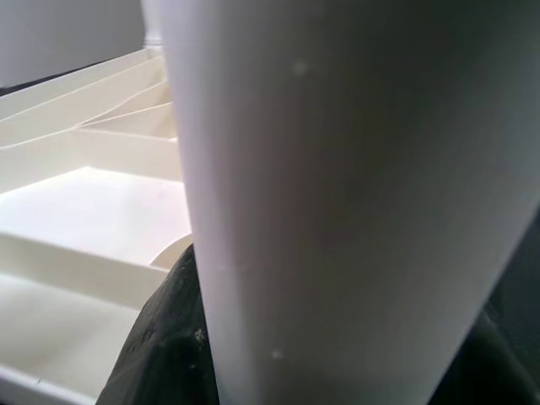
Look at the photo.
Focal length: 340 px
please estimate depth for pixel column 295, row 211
about 5.0 cm
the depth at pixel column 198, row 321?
about 6.0 cm
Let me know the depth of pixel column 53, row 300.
about 16.3 cm
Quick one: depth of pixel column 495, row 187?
about 5.0 cm
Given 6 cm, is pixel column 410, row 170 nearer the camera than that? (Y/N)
Y
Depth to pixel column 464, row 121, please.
about 4.3 cm
